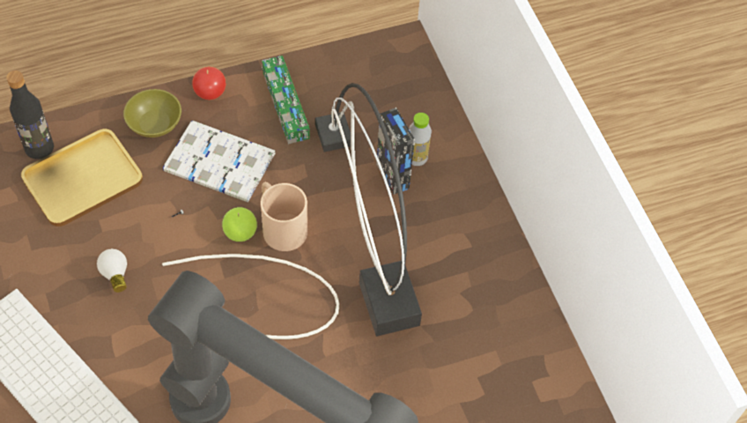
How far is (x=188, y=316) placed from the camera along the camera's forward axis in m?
1.783

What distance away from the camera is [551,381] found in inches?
86.35

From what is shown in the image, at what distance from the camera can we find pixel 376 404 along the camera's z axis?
5.837ft

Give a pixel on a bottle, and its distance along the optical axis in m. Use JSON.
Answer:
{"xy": [29, 118], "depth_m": 2.299}

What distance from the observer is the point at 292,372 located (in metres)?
1.779

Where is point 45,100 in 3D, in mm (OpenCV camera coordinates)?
(-902, -304, 3247)

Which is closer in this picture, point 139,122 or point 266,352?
point 266,352

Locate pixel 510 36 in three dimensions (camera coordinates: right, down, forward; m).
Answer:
(0.248, -0.317, 2.142)

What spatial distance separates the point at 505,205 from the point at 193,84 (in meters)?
0.699

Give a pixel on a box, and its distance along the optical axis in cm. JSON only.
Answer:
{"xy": [399, 148], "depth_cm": 226.3}

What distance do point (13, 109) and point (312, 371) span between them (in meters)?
0.899

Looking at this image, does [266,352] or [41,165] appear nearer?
[266,352]

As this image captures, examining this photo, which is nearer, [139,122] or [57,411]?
[57,411]

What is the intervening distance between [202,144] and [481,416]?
2.638ft

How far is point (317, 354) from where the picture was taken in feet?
7.231

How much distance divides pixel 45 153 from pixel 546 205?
1019mm

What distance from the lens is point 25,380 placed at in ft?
7.010

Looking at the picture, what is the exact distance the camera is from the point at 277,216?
235.7cm

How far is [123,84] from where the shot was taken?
129.42 inches
